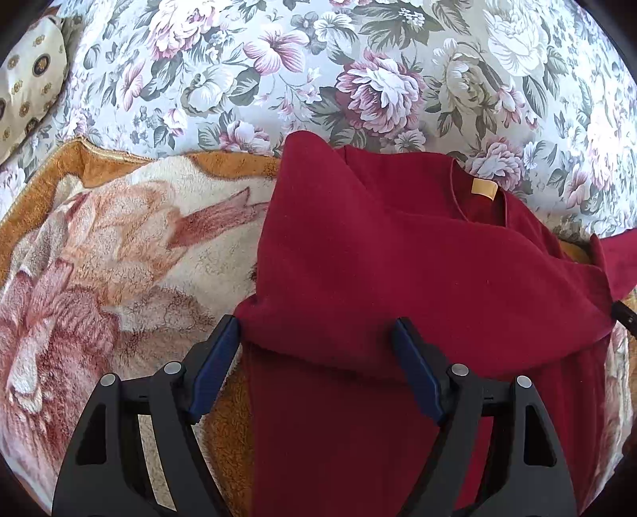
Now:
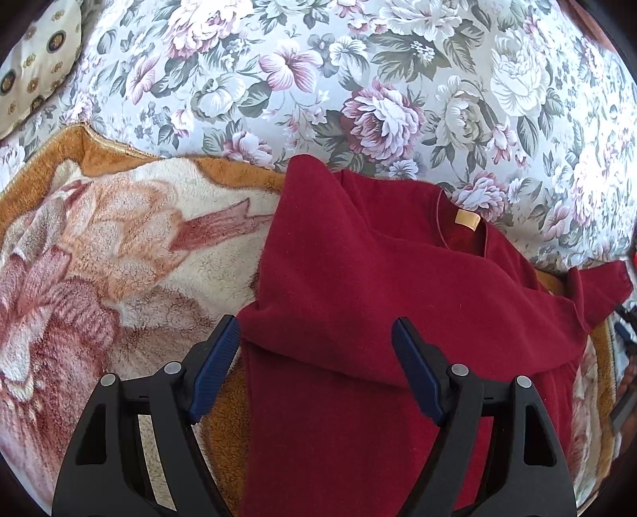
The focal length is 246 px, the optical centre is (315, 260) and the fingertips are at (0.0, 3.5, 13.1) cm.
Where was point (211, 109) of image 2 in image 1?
[202, 103]
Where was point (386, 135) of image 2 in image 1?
[386, 105]
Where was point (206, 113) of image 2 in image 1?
[197, 108]
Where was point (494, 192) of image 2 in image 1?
[509, 158]
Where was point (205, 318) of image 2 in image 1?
[204, 315]
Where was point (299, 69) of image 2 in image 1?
[286, 50]
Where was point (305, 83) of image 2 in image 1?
[293, 63]
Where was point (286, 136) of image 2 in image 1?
[281, 119]
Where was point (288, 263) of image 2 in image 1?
[287, 250]
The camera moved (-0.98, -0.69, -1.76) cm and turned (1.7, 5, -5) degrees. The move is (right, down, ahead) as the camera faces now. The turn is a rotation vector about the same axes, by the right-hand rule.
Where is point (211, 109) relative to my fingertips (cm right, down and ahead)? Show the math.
Match in image 1: (202, 103)
Lens distortion: too large to triangulate
Estimated depth ≈ 21.6 cm
Right of the camera ≈ -11.5 cm
Down from the camera ≈ -16.7 cm
From the fingertips = (right, down, depth) − fingertips = (-11.5, -16.7, 21.6) − (0.0, 3.5, 13.1) = (-11.5, -20.2, 8.5) cm
If I closed now, would that point be between the fingertips? no
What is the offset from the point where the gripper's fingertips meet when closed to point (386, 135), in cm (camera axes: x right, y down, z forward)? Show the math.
Match in image 1: (386, 105)
Lens distortion: too large to triangulate
Estimated depth ≈ 21.6 cm
Right of the camera ≈ 7.1 cm
Down from the camera ≈ -12.6 cm
From the fingertips = (right, down, depth) − fingertips = (7.1, -12.6, 21.6) − (0.0, 3.5, 13.1) = (7.1, -16.1, 8.5) cm
If I closed now, would that point be between the fingertips? no
